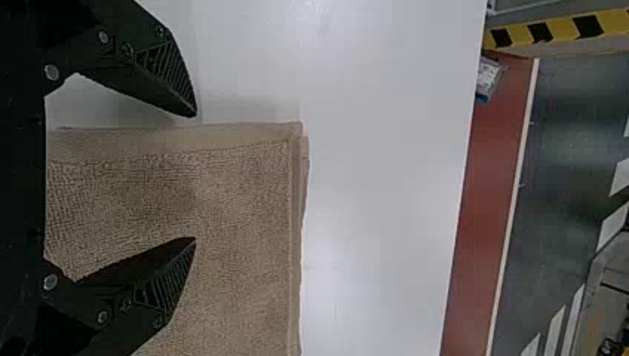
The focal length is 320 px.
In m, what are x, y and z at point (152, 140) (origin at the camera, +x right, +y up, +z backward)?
(-0.093, 0.021, -0.183)

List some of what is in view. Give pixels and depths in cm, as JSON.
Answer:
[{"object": "towel", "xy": [238, 206], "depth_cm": 22.0}]

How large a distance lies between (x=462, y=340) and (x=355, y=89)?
9.731ft

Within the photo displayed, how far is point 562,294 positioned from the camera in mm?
4333

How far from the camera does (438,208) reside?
1.295ft

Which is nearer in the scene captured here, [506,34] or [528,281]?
[506,34]

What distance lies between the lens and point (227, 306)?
231mm

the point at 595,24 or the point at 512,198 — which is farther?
the point at 512,198

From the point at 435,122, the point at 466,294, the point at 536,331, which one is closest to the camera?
the point at 435,122

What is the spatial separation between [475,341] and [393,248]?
308.3cm

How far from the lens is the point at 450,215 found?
1.357 feet

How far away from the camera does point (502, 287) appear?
2.92m

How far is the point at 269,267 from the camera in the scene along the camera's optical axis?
0.800 feet

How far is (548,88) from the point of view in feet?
8.78

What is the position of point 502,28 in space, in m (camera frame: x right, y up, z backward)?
(1.019, 0.804, -1.729)

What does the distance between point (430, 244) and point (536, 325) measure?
4614mm

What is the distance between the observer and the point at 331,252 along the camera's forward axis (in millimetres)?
303

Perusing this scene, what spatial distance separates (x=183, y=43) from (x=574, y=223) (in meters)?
5.17
